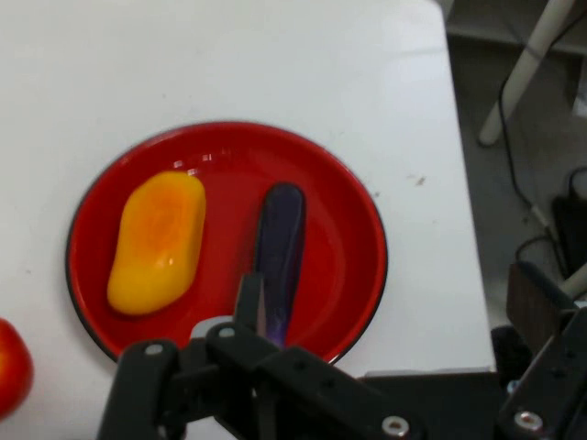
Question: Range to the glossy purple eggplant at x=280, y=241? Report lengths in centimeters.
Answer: 41.8 centimeters

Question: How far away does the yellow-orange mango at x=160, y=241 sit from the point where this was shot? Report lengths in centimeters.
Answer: 40.4 centimeters

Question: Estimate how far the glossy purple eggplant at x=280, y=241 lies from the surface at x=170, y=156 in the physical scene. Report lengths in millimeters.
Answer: 143 millimeters

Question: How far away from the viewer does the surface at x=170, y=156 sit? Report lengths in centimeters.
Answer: 49.0 centimeters

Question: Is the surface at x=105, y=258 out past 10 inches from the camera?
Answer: yes

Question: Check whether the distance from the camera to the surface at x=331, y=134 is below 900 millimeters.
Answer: yes

